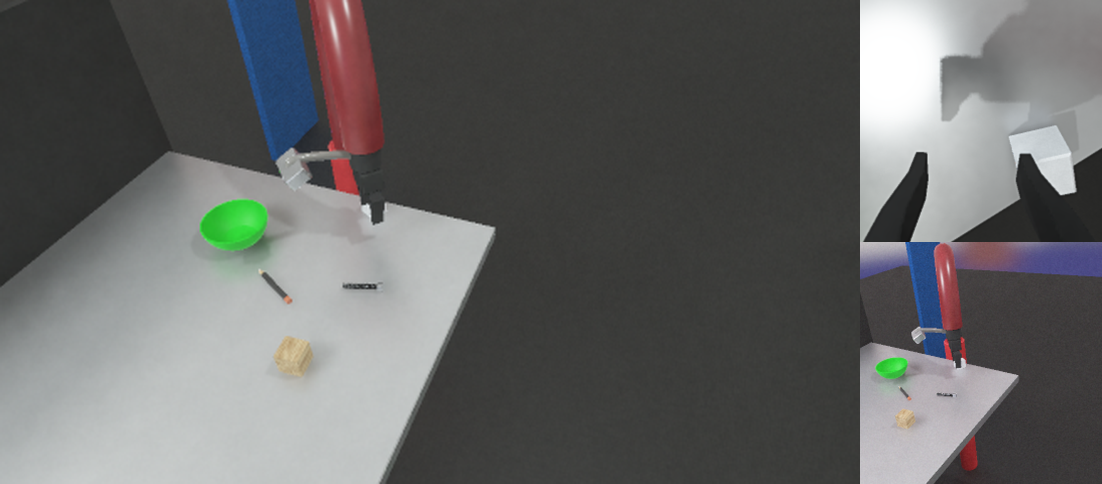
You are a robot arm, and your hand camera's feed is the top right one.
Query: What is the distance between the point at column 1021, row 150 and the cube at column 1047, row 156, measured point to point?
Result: Roughly 0.7 inches.
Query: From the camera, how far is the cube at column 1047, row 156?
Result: Roughly 7.2 inches.
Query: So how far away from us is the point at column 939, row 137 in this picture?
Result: Roughly 8.2 inches.
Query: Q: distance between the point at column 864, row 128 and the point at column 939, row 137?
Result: Roughly 2.1 inches.
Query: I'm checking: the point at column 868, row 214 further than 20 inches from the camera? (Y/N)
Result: N.
